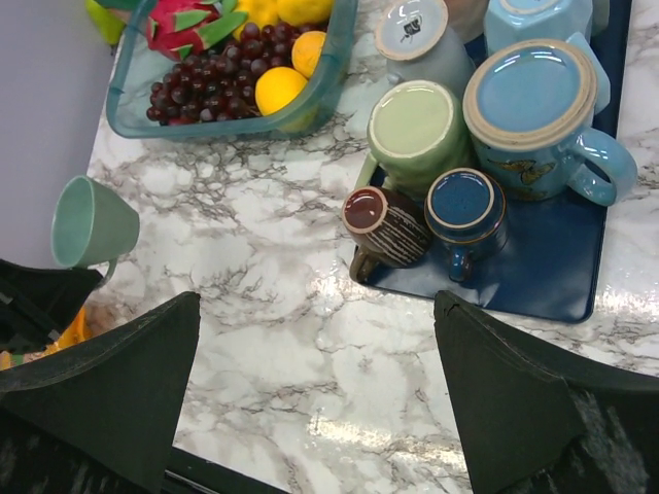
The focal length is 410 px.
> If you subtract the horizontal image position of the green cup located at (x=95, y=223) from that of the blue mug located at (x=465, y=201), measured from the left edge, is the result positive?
yes
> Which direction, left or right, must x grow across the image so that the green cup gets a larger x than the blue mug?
left
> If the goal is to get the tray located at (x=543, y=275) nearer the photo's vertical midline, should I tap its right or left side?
right
